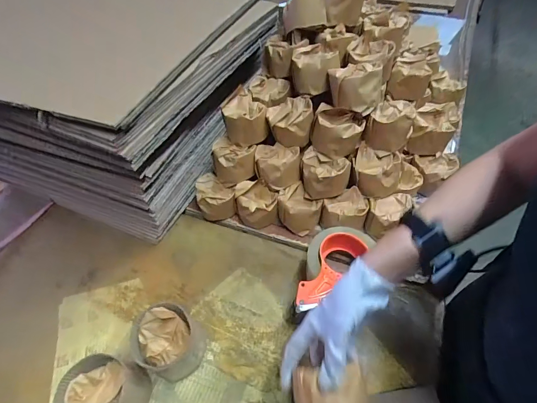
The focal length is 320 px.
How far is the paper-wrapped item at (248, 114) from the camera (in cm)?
60.3
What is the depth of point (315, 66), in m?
0.555
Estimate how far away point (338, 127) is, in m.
0.527
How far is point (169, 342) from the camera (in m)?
0.424
